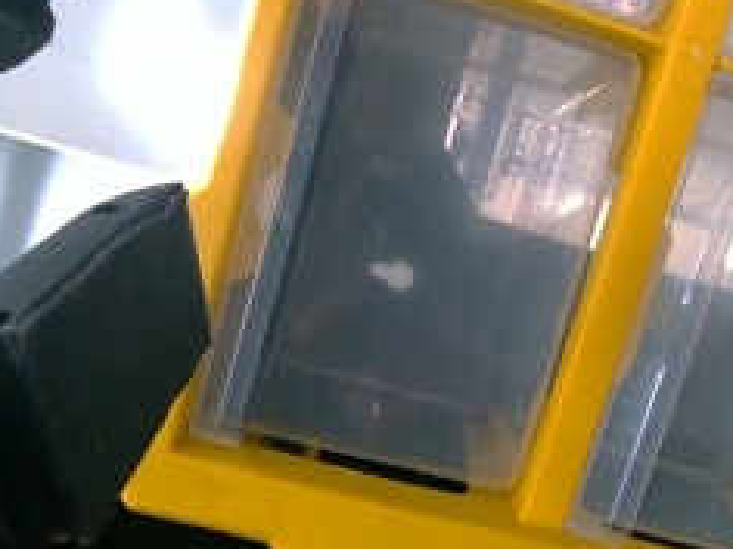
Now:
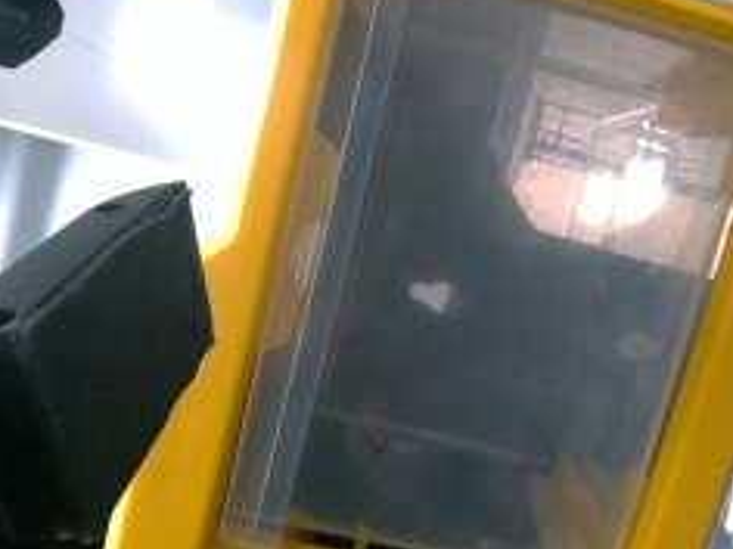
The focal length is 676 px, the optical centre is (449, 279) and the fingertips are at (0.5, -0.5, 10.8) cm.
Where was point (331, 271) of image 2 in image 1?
[286, 216]
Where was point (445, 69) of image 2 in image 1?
[382, 61]
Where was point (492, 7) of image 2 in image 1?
[419, 11]
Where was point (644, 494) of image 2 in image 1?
[542, 413]
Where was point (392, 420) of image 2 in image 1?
[347, 370]
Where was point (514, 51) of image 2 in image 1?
[438, 48]
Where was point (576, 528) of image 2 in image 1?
[494, 452]
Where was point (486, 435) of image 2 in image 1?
[428, 386]
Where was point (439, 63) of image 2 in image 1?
[377, 56]
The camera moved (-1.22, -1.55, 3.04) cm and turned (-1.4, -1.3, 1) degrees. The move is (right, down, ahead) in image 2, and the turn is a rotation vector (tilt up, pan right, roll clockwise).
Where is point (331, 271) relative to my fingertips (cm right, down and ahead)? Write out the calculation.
Same point in image 1: (286, 216)
Lens distortion: small
With the camera's turn undone = (286, 216) rotated by (1.4, 1.3, -1) degrees = (301, 202)
Parallax in y = 202 - 271 = -69 px
Pixels from centre = 202 - 279 = -77 px
Depth = (focal length * move down - pixels from centre * move ahead) / parallax = (676 * (-1.55) - (-77) * 3.04) / (-69) = (-1047.8 - (-234.08)) / (-69) = -813.72 / (-69) = 11.8 cm
Right of the camera = (x - centre x) * depth / focal length = (331 - 449) * 11.8 / 676 = -2.1 cm
Down from the camera = (y - centre y) * depth / focal length = (271 - 279) * 11.8 / 676 = -0.1 cm
From the fingertips = (right, down, depth) - fingertips = (-2.1, -0.1, 11.8) - (0.5, -0.5, 10.8) = (-2.6, 0.4, 1.0) cm
Between the fingers? maybe
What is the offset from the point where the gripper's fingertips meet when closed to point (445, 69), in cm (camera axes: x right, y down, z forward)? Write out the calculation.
Same point in image 1: (382, 61)
Lens distortion: small
With the camera's turn undone = (382, 61) rotated by (1.4, 1.3, -1) degrees = (393, 44)
Parallax in x = 393 - 445 = -52 px
Pixels from centre = 393 - 449 = -56 px
Depth = (focal length * move right - pixels from centre * move ahead) / parallax = (676 * (-1.22) - (-56) * 3.04) / (-52) = (-824.72 - (-170.24)) / (-52) = -654.48 / (-52) = 12.6 cm
Right of the camera = (x - centre x) * depth / focal length = (445 - 449) * 12.6 / 676 = -0.1 cm
Down from the camera = (y - centre y) * depth / focal length = (69 - 279) * 12.6 / 676 = -3.9 cm
From the fingertips = (right, down, depth) - fingertips = (-0.1, -3.9, 12.6) - (0.5, -0.5, 10.8) = (-0.6, -3.4, 1.8) cm
Between the fingers? no
